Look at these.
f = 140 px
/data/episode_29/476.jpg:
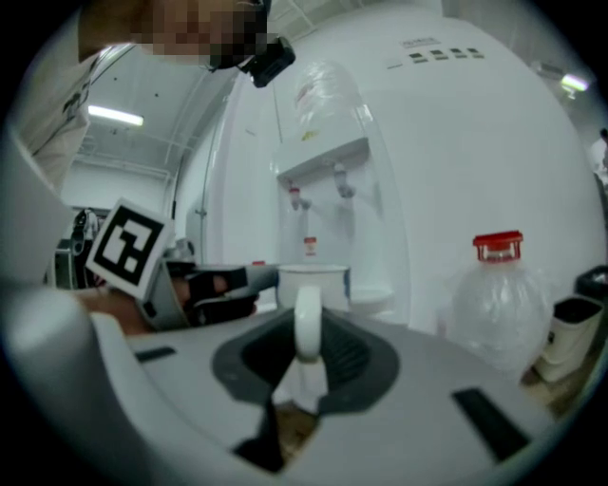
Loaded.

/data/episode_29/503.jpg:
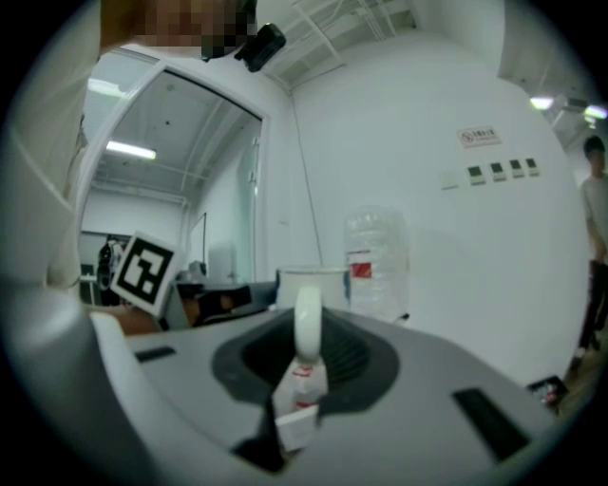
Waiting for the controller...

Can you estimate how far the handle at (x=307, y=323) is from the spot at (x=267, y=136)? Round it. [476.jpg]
107 cm
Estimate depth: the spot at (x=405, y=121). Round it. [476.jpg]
37 cm
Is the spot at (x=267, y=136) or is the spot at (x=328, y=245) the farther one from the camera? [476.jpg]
the spot at (x=267, y=136)
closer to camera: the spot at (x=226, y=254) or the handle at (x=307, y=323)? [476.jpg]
the handle at (x=307, y=323)
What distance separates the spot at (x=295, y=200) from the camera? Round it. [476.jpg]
30 cm
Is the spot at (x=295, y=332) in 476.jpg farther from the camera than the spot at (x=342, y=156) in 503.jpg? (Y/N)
N
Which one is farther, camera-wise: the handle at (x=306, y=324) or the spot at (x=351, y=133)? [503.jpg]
the spot at (x=351, y=133)
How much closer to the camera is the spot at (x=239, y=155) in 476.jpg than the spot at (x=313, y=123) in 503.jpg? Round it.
23 cm
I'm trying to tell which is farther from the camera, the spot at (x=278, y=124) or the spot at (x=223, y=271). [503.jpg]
the spot at (x=223, y=271)
